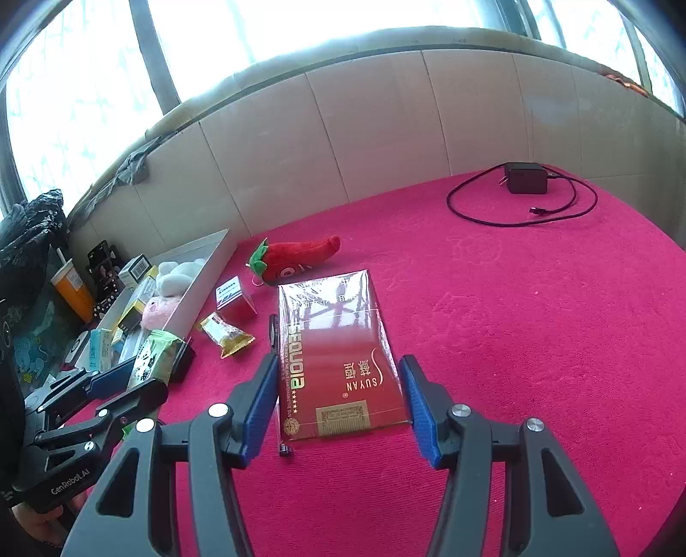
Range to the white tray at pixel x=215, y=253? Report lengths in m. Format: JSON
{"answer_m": 0.375}
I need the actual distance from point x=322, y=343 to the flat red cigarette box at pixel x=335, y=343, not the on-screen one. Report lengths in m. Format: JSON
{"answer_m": 0.006}
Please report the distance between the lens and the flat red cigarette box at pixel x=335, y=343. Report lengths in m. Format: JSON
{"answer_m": 0.114}
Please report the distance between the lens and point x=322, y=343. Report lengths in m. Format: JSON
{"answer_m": 0.115}
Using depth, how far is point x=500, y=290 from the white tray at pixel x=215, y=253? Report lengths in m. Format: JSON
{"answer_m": 0.381}
